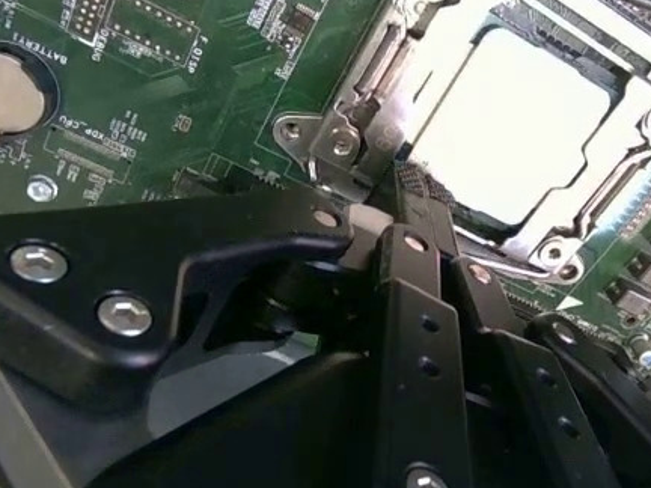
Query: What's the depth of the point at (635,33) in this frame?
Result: 5.6 inches
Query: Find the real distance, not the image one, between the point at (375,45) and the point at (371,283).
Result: 2.5 inches
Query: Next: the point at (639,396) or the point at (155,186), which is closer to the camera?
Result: the point at (639,396)
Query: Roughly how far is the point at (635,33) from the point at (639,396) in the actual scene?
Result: 3.6 inches
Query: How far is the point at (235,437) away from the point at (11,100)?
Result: 4.7 inches
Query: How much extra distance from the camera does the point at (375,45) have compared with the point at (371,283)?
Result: 1.4 inches
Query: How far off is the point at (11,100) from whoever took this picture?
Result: 5.8 inches
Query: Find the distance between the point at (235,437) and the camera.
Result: 2.7 inches
